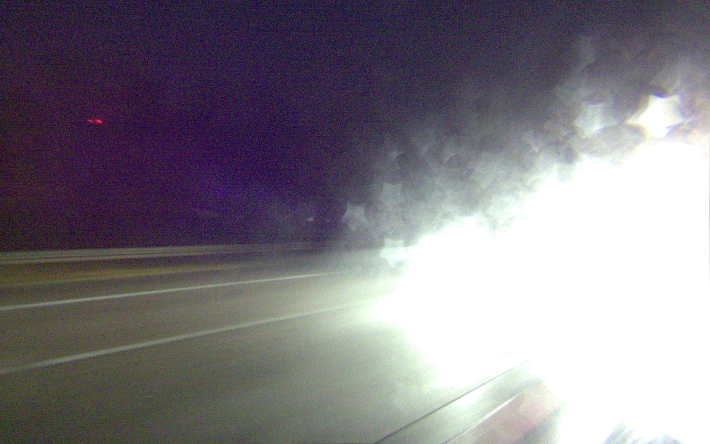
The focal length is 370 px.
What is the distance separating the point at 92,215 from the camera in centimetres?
1575

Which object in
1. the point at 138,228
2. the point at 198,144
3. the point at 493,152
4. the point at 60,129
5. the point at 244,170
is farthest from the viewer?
the point at 493,152

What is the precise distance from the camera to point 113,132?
56.7ft

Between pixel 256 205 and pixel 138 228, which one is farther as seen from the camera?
pixel 256 205

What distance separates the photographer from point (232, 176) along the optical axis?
2131 centimetres

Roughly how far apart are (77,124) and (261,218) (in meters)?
8.81

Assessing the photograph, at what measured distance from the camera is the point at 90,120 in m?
15.8

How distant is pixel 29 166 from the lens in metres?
16.4

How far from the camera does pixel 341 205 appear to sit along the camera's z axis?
22688 millimetres

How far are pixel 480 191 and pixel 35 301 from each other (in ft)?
109

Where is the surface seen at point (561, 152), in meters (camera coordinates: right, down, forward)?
(27.93, -8.26, 48.52)

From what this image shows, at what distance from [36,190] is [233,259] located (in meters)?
8.21

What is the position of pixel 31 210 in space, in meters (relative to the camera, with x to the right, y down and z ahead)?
(-14.54, -0.32, 16.77)

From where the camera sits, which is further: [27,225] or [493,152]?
[493,152]

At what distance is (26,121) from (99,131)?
10.8 feet

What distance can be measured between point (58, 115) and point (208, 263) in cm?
962

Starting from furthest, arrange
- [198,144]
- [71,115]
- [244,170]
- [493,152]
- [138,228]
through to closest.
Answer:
[493,152]
[244,170]
[198,144]
[138,228]
[71,115]

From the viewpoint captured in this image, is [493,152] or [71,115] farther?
[493,152]

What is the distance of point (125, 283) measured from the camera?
9.02 meters

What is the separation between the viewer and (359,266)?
1266 centimetres

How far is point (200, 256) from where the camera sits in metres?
14.7

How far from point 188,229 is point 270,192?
5.49m

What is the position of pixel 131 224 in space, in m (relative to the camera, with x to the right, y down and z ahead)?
(-11.03, 0.31, 18.53)
